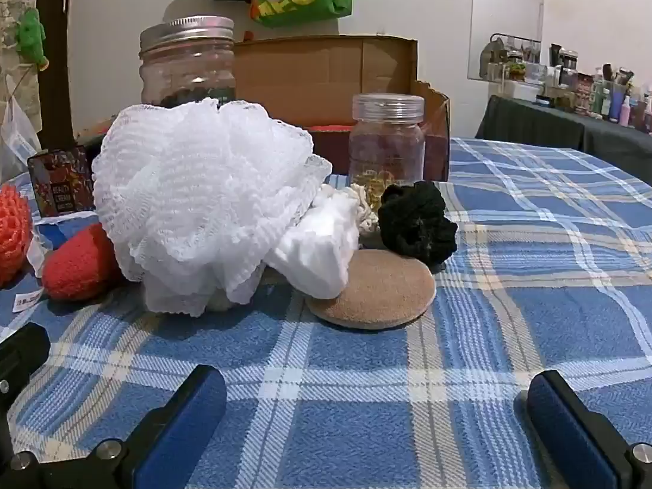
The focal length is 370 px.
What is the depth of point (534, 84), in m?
1.158
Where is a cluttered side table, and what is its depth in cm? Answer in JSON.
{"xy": [646, 127], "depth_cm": 102.8}
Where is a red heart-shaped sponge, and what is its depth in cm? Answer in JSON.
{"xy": [81, 270], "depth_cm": 12.8}
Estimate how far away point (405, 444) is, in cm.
9.2
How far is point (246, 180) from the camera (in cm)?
11.4
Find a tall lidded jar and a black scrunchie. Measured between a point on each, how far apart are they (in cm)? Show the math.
Tall lidded jar: pixel (188, 61), depth: about 15.1 cm
Black scrunchie: pixel (417, 225), depth: about 16.4 cm
Difference across the image: about 14.5 cm
Depth difference = 16.4 - 15.1 = 1.3 cm
Straight-line distance = sqrt(difference across the image^2 + depth difference^2) = sqrt(14.5^2 + 1.3^2) = 14.6 cm
